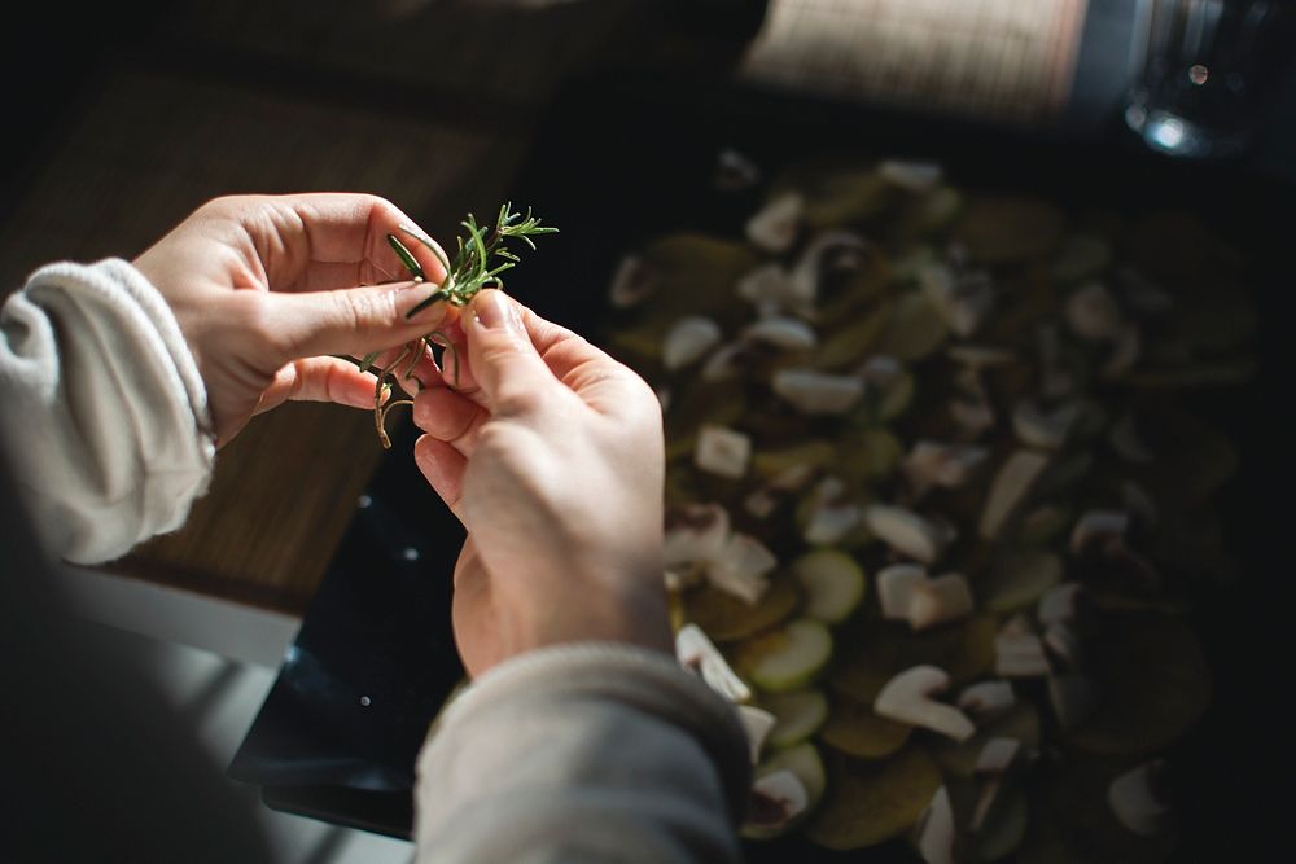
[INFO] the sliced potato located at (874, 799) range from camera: 670 millimetres
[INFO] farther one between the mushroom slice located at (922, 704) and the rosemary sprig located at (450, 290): the mushroom slice
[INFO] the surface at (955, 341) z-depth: 813 millimetres
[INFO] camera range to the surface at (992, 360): 798 millimetres
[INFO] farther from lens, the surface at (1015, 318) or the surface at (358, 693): the surface at (1015, 318)
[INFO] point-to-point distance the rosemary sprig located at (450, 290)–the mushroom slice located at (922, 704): 257 millimetres
